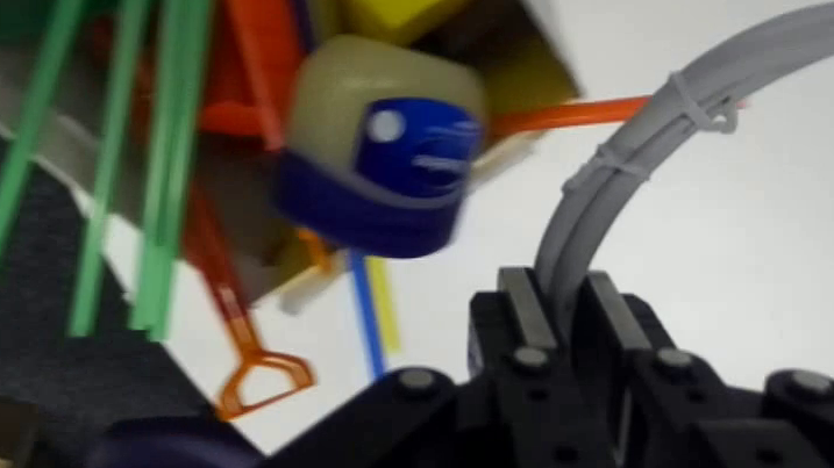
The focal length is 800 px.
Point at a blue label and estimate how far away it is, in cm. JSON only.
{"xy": [418, 132], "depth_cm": 25.8}
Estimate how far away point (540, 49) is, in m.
0.317
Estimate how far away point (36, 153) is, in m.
0.314
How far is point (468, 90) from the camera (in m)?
0.270
